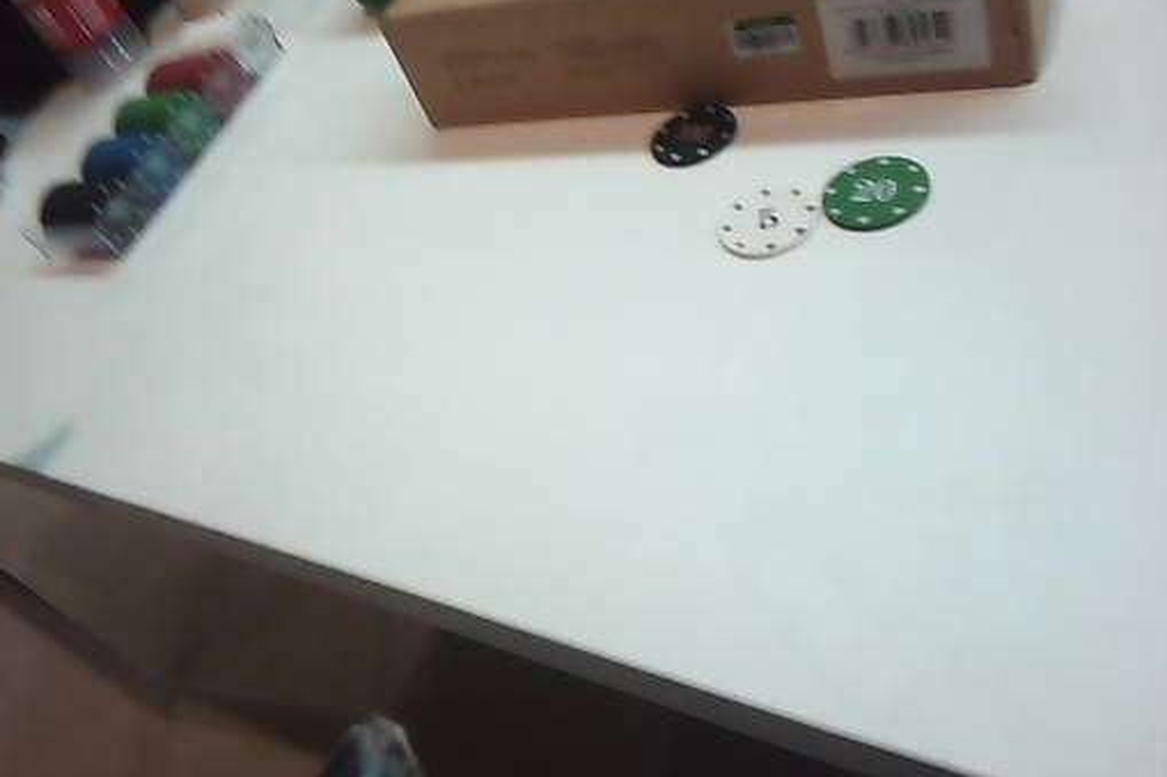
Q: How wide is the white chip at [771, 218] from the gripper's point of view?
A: 3.7 centimeters
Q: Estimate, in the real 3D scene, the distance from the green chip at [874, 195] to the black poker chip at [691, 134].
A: 9.8 centimeters
